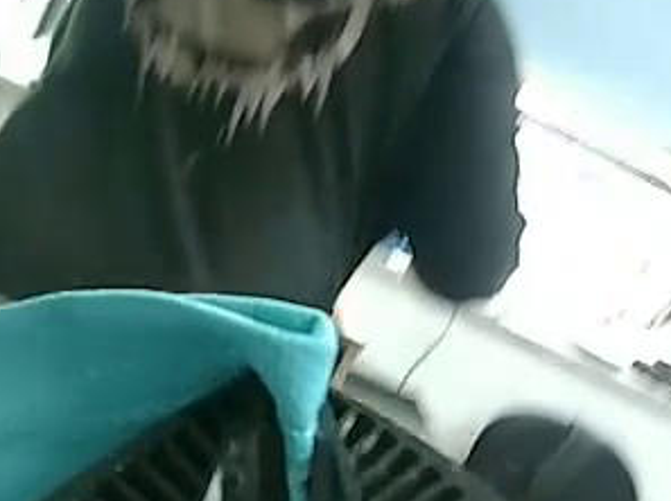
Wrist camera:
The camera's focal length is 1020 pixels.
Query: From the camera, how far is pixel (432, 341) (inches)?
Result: 94.0
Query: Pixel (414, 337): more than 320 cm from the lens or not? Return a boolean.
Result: false
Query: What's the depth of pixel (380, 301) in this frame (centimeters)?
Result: 238.2
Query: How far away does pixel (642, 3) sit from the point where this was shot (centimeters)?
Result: 217.2
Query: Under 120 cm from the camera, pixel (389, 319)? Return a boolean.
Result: false
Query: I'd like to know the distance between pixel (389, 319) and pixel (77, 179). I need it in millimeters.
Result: 1650
